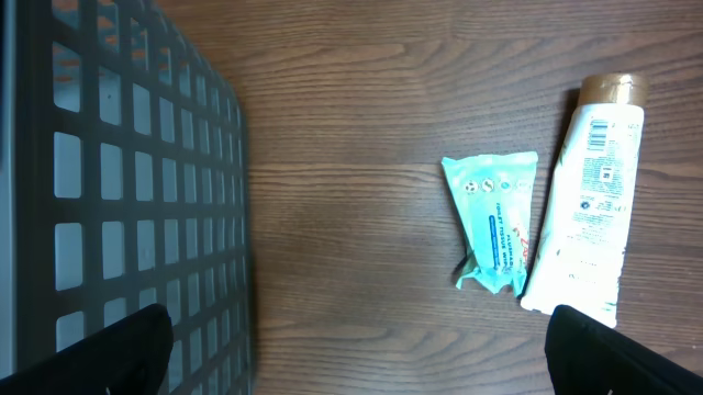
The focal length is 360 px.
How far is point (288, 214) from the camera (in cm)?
37.2
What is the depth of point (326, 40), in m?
0.37
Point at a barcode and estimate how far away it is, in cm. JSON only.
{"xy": [599, 125], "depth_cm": 29.3}
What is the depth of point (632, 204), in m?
0.32
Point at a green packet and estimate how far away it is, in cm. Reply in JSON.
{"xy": [489, 179], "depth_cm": 31.5}
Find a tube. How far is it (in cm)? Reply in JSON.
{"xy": [577, 270], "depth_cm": 30.5}
